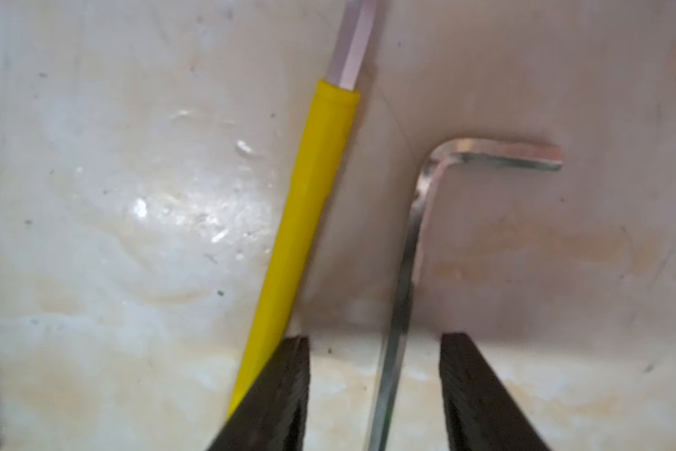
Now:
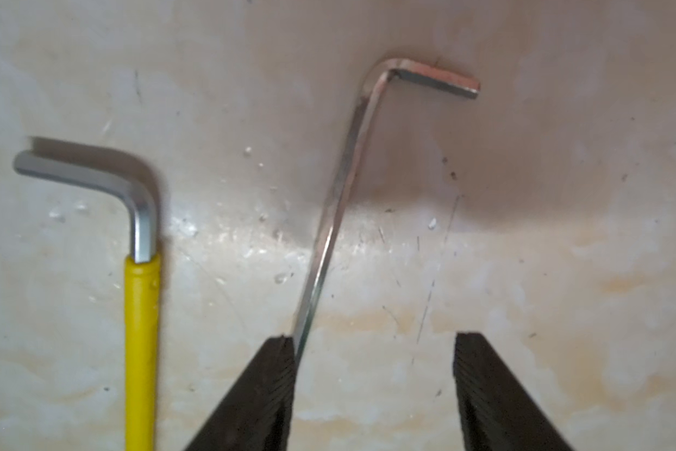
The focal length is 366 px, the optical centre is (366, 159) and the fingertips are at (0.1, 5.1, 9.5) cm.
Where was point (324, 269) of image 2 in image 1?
[563, 153]
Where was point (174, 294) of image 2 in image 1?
[354, 161]
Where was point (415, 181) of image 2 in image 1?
out of view
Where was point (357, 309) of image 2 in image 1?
[587, 226]
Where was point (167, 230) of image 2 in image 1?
[376, 54]
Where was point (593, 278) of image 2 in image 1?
out of view
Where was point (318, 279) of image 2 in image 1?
[550, 170]
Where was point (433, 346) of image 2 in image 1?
[667, 298]
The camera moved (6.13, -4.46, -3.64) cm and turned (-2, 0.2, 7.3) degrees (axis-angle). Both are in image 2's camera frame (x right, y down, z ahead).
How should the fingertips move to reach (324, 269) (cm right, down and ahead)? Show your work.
In image 1: (563, 153)
Lens distortion: small
With the camera's turn undone = (563, 153) rotated by (2, -0.2, -7.3) degrees = (559, 115)
Parallax in x = 559 - 324 = 235 px
Pixels from centre = 559 - 366 = 193 px
Depth = (focal length * move right - pixels from centre * move ahead) / parallax = (366 * 6.13 - 193 * (-3.64)) / 235 = (2243.58 - (-702.52)) / 235 = 2946.1 / 235 = 12.5 cm
Right of the camera ~ -1.5 cm
Down from the camera ~ 3.5 cm
From the fingertips = (right, down, depth) - fingertips = (-1.5, 3.5, 12.5) - (0.1, 5.1, 9.5) = (-1.6, -1.6, 3.0) cm
Would the fingertips close on that exact spot? no
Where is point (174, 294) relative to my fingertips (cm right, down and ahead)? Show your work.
In image 1: (354, 161)
Lens distortion: small
With the camera's turn undone = (354, 161) rotated by (2, -0.2, -7.3) degrees = (352, 150)
Parallax in x = 352 - 174 = 178 px
Pixels from centre = 352 - 366 = -14 px
Depth = (focal length * move right - pixels from centre * move ahead) / parallax = (366 * 6.13 - (-14) * (-3.64)) / 178 = (2243.58 - 50.96) / 178 = 2192.62 / 178 = 12.3 cm
Right of the camera ~ -6.5 cm
Down from the camera ~ 4.2 cm
From the fingertips = (right, down, depth) - fingertips = (-6.5, 4.2, 12.3) - (0.1, 5.1, 9.5) = (-6.6, -0.9, 2.8) cm
Would the fingertips close on that exact spot? no
